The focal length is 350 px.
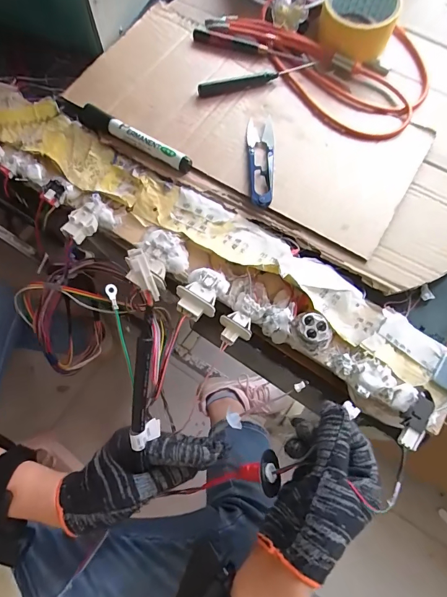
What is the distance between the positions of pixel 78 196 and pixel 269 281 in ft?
0.71

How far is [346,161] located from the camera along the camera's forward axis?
1.313ft

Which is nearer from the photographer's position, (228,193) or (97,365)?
(228,193)

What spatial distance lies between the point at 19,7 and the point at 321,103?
0.42 metres

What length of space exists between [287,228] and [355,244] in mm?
69

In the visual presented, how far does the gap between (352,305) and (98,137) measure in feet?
1.06

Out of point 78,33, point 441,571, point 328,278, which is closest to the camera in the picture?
point 328,278

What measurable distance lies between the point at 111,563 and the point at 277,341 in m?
0.34

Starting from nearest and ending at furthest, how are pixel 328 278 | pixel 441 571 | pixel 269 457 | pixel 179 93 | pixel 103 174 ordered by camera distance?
pixel 269 457
pixel 328 278
pixel 103 174
pixel 179 93
pixel 441 571

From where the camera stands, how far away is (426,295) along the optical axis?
36.7 centimetres

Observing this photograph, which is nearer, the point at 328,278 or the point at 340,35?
the point at 328,278

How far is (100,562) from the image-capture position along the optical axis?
1.297 ft

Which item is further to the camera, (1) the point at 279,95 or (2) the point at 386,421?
(1) the point at 279,95

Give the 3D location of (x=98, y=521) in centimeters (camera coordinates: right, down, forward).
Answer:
(-10.7, 19.0, 28.4)

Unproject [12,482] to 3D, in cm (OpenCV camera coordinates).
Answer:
(-18.9, 16.5, 29.7)

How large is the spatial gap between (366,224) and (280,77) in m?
0.22

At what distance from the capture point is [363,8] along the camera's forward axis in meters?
0.48

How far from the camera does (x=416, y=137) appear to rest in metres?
0.42

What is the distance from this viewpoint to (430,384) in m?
0.32

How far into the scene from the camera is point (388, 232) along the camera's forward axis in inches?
14.54

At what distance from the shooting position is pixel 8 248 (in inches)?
53.77

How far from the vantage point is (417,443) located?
11.51 inches

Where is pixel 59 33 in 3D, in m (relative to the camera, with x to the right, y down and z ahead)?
(-0.219, -0.352, 0.479)
